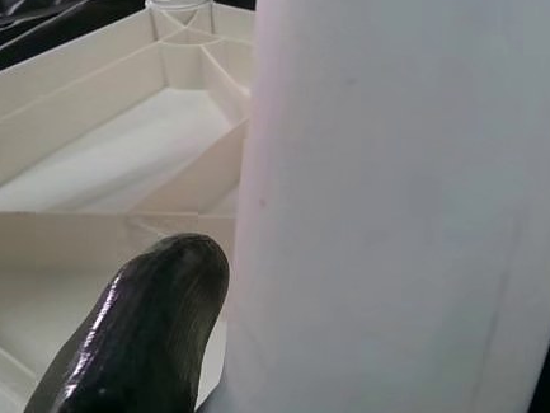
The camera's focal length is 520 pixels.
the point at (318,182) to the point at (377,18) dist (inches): 0.7
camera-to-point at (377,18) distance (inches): 2.1
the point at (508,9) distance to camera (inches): 2.0
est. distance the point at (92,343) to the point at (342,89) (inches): 1.6
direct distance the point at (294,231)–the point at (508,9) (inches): 1.3
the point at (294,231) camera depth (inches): 2.2
